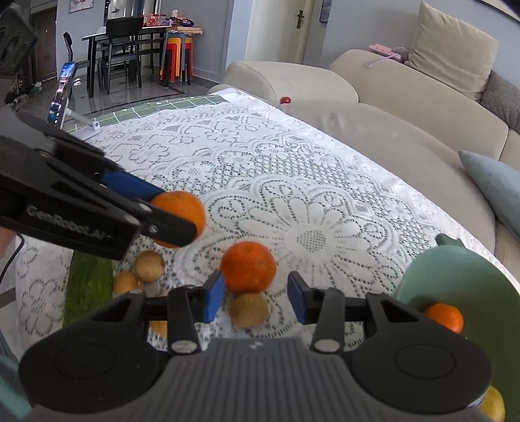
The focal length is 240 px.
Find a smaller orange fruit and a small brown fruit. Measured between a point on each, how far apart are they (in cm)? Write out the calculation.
Smaller orange fruit: pixel (444, 316), depth ≈ 14.2 cm
Small brown fruit: pixel (249, 309), depth ≈ 16.3 cm
Gap in the image plane ≈ 15.9 cm
Depth gap = 16.3 - 14.2 = 2.1 cm
Distance = sqrt(gap in the image plane^2 + depth gap^2) = sqrt(15.9^2 + 2.1^2) = 16.0 cm
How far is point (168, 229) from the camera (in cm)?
13.6
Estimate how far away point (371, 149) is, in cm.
49.3
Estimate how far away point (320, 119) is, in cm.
60.0
